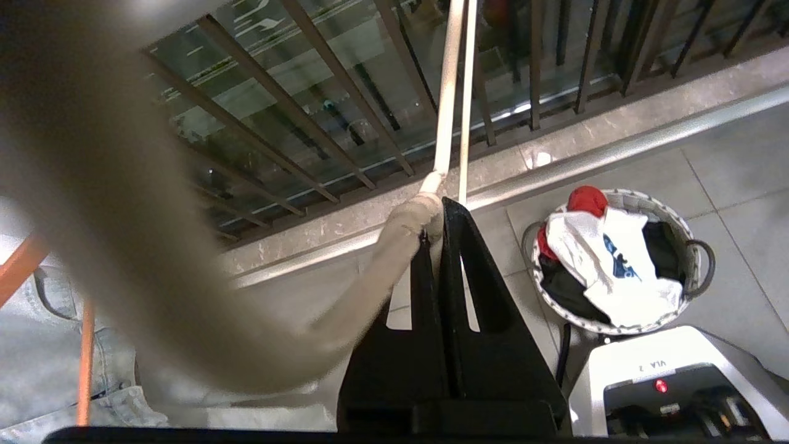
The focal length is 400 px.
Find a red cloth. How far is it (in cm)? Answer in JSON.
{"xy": [587, 198], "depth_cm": 97.6}
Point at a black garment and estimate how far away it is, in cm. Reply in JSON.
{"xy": [560, 284], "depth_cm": 99.0}
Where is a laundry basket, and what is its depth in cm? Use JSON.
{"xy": [631, 201], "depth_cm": 98.1}
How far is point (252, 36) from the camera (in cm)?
69.7
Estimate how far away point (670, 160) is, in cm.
121.7
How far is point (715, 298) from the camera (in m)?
1.104
